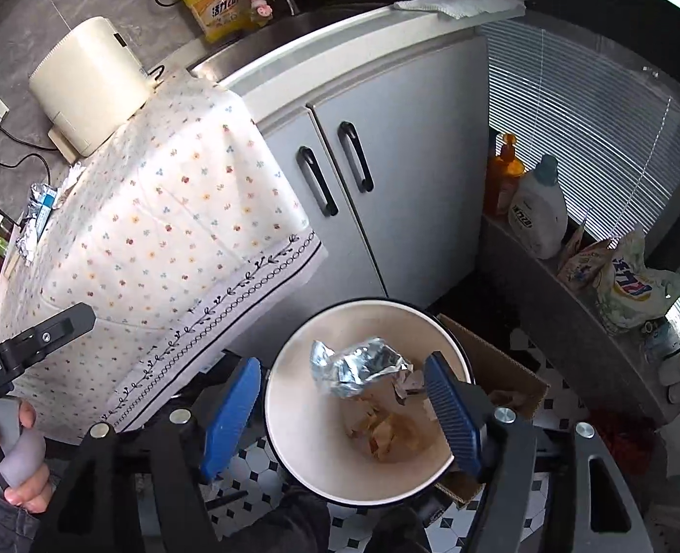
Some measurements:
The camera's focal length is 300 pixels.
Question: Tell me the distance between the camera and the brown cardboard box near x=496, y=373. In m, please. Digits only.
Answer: 0.565

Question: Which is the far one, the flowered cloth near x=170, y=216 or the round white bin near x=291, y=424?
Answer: round white bin

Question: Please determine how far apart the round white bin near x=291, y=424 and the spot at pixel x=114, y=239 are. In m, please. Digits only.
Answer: 0.305

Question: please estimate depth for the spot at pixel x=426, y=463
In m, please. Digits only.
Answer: 0.301

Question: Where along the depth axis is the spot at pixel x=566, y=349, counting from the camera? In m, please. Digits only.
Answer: 0.674

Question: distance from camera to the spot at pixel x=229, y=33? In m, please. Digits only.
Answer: 0.503

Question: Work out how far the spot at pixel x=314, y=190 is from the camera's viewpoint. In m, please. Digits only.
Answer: 0.387

